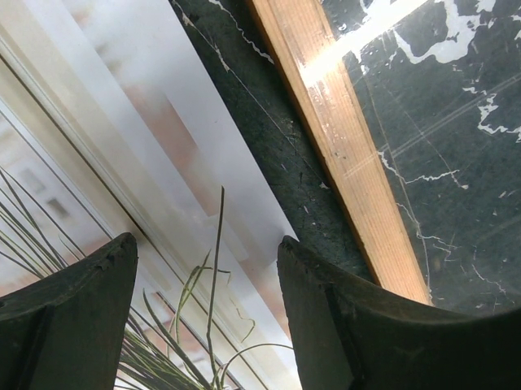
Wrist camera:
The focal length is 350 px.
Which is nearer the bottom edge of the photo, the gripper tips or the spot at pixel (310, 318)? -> the spot at pixel (310, 318)
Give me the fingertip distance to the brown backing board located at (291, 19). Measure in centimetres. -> 8.8 cm
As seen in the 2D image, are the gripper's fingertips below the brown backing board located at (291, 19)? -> yes
